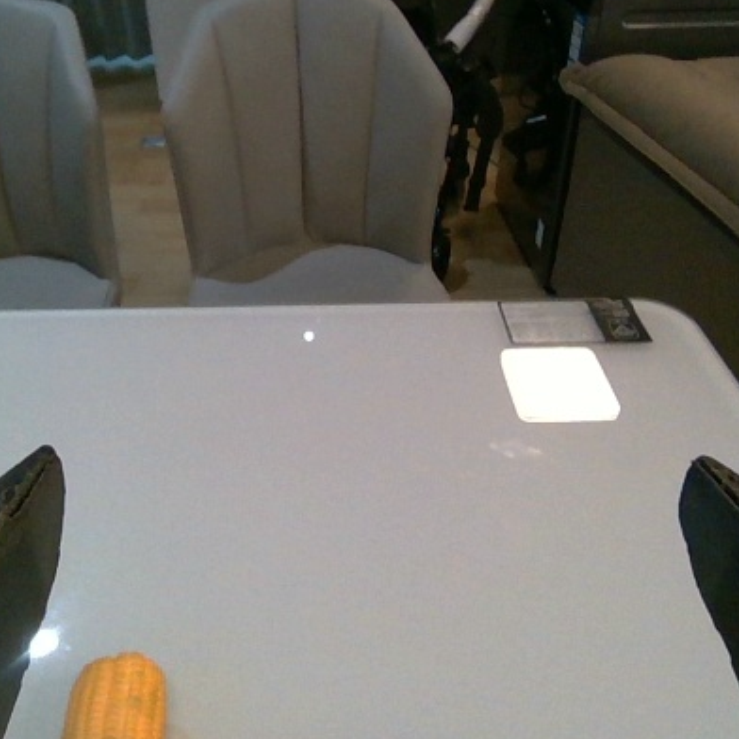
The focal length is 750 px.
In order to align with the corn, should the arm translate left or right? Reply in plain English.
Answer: Relative to the gripper, the corn is on the left.
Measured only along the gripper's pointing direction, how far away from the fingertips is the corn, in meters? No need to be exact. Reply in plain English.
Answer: Measured along the approach axis, the fingertips are short of the corn by 0.15 meters.
